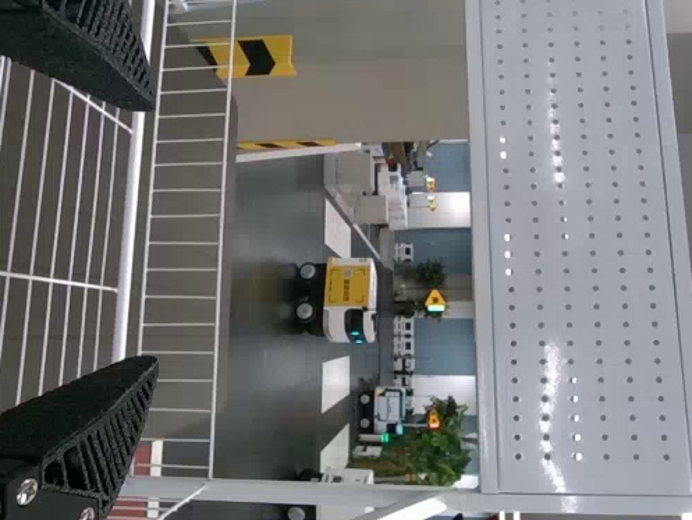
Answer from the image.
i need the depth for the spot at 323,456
19.8 feet
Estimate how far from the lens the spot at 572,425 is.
1.6 feet
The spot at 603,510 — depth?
1.5 feet
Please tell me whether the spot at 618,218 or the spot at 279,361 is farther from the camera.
the spot at 279,361
